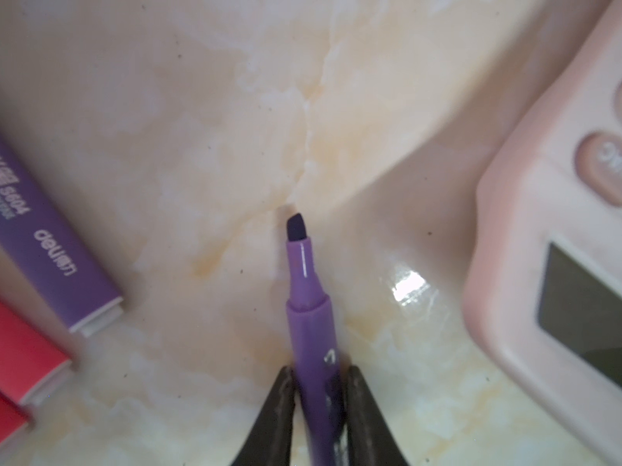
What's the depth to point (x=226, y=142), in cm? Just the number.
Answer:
8.3
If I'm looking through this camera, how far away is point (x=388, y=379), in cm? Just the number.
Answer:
9.5
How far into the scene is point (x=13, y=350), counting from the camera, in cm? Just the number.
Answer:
9.1
